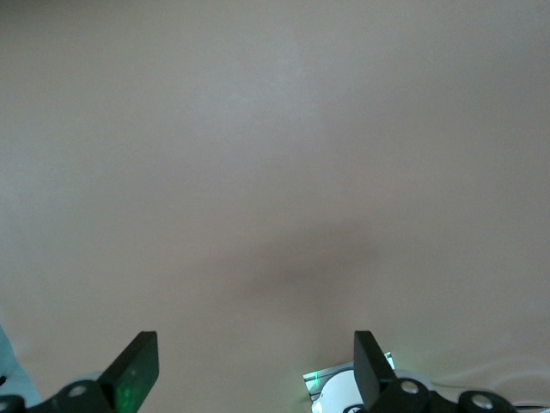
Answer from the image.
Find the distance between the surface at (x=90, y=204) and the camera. 25.6 in.
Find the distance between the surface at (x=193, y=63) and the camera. 23.5 in.
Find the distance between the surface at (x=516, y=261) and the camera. 25.8 in.
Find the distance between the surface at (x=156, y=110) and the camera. 24.2 in.
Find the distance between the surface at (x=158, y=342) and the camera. 27.8 in.
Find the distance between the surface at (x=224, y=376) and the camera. 28.3 in.
